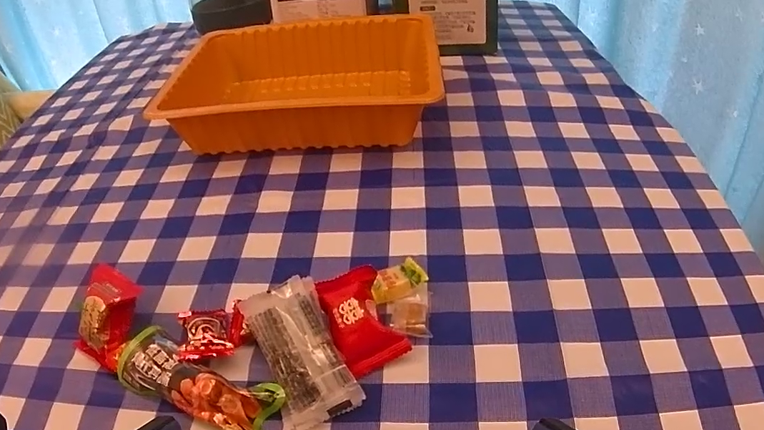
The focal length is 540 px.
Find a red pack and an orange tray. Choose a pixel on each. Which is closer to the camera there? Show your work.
Red pack: at (367, 345), depth ≈ 31.9 cm
Orange tray: at (336, 80), depth ≈ 58.6 cm
Depths: 31.9 < 58.6
Closer: red pack
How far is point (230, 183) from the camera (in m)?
0.474
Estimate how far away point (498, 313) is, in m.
0.345
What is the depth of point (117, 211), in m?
0.469
